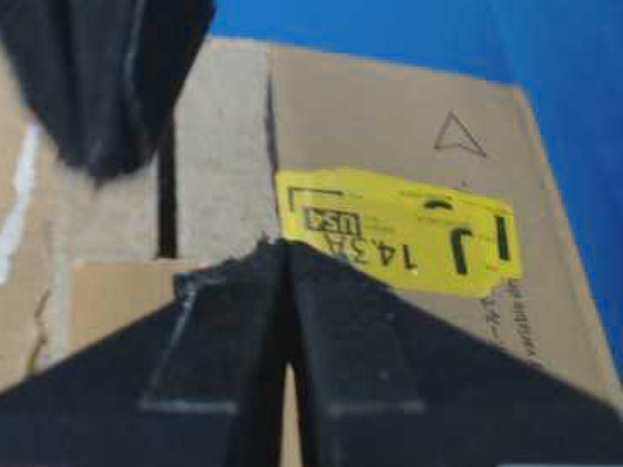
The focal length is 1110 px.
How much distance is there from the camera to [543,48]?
50.5 cm

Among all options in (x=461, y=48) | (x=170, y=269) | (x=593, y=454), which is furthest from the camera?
(x=461, y=48)

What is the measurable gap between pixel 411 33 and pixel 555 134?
7.9 cm

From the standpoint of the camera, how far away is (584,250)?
1.398 feet

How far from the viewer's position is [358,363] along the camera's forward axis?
112 millimetres

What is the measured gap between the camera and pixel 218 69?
0.28 m

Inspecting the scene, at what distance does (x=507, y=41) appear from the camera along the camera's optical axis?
503 millimetres

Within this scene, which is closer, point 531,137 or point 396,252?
point 396,252

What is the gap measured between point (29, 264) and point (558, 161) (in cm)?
27.7

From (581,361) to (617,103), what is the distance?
0.26 m

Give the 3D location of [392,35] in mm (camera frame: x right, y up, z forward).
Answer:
(36, 88, 492)

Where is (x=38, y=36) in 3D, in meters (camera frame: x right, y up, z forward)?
(-0.036, 0.026, 0.145)

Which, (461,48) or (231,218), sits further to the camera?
(461,48)

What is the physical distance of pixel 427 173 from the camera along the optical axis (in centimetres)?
27.8

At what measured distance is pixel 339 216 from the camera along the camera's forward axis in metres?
0.26

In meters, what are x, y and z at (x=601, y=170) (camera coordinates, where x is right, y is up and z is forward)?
(0.119, 0.026, 0.457)

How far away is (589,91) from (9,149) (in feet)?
1.01

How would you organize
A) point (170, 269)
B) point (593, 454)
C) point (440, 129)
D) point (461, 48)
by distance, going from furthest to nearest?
point (461, 48) → point (440, 129) → point (170, 269) → point (593, 454)

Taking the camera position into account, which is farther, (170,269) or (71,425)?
(170,269)

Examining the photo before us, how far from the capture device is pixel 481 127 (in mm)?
297

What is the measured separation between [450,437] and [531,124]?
0.22 metres

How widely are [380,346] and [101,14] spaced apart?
6.0 cm

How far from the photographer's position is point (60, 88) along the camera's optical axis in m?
0.15
